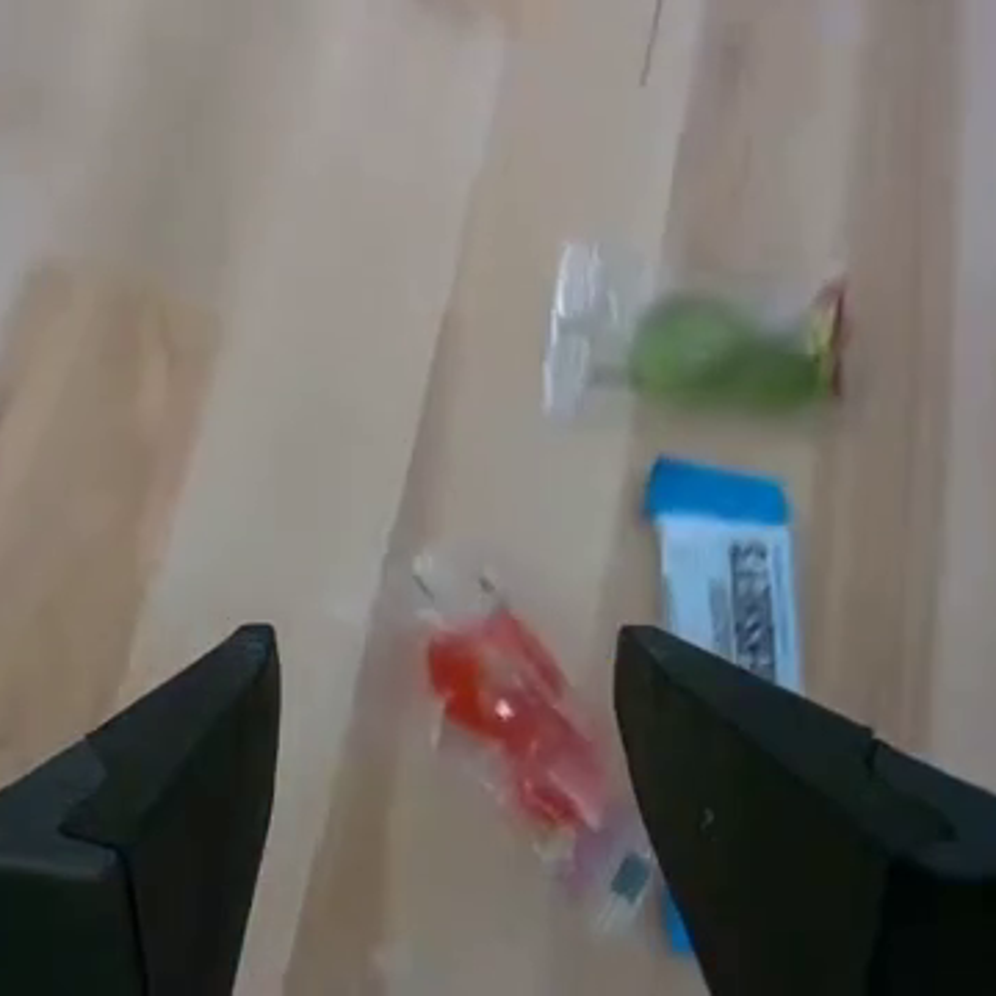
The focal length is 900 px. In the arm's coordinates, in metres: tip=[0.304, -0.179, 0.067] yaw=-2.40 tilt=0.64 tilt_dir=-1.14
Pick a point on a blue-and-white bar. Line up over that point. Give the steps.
Blue-and-white bar: pixel (729, 579)
Spot straight below the gripper: (345, 692)
Error right in the image ≈ 0.078 m
Error up in the image ≈ 0.023 m
Image right, in the arm's axes = (cos(yaw), sin(yaw)) = (cos(-2.40), sin(-2.40)) = (-0.737, -0.675)
Image up, in the arm's axes = (-sin(yaw), cos(yaw)) = (0.675, -0.737)
Move = error right × image right + error up × image up = 0.078 × (-0.737, -0.675) + 0.023 × (0.675, -0.737) = (-0.042, -0.070) m
Target = tip + move = (0.304, -0.179) + (-0.042, -0.070) = (0.262, -0.249) m
Distance to move = √((-0.042)² + (-0.070)²) = 0.082 m
Lined up already (within 0.02 m)? 0.082 ≥ 0.02, so no
